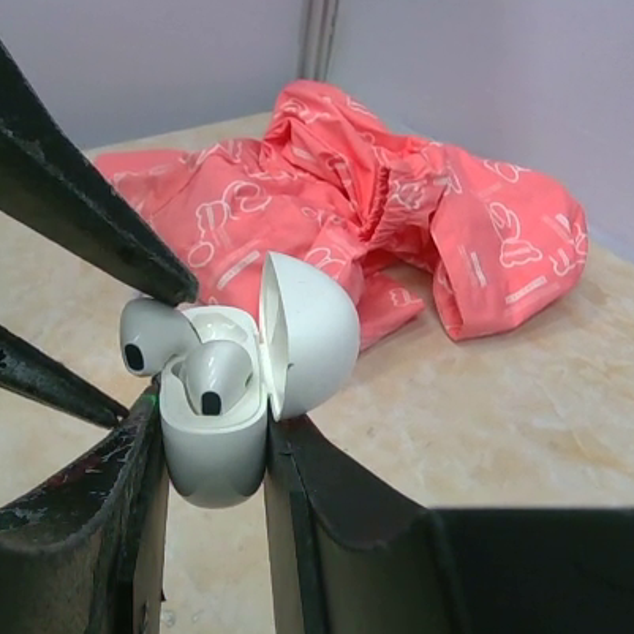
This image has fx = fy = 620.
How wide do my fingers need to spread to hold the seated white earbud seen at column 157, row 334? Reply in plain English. The seated white earbud seen at column 157, row 334 is roughly 0.6 inches across.
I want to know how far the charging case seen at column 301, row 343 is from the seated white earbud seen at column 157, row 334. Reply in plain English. The distance from the charging case seen at column 301, row 343 to the seated white earbud seen at column 157, row 334 is 1.2 inches.
